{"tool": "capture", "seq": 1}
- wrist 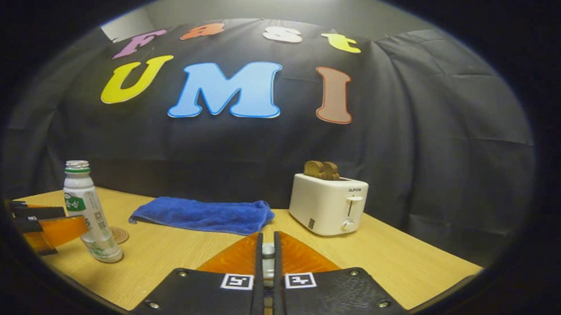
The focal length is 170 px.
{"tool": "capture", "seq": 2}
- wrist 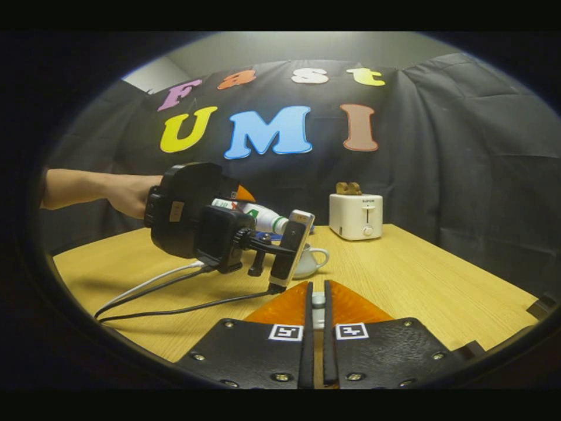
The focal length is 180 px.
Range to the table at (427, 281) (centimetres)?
19.3 cm

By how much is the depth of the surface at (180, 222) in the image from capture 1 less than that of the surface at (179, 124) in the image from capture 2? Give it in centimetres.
36.5 cm

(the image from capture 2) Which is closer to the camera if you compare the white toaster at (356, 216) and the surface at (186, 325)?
The surface at (186, 325)

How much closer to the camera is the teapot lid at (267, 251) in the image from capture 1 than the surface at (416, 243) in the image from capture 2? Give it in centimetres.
29.2 cm

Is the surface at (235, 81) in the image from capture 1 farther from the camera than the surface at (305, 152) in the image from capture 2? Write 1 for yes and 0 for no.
0

